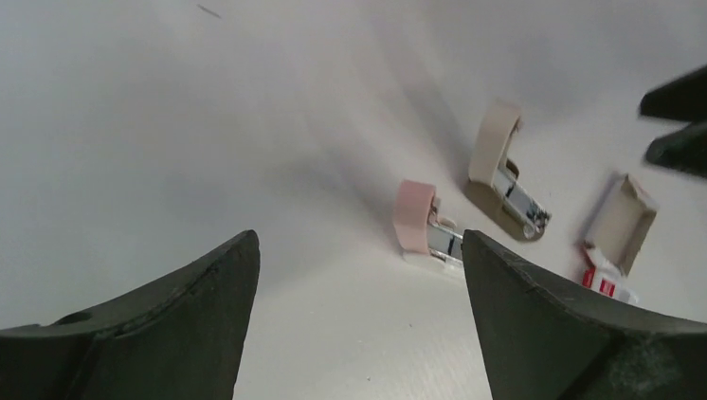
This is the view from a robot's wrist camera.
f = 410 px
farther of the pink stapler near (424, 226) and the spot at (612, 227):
the spot at (612, 227)
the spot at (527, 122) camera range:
29.5 cm
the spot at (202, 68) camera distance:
22.9 cm
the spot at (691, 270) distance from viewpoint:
31.8 cm
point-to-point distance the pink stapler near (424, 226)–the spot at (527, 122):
15.8 cm
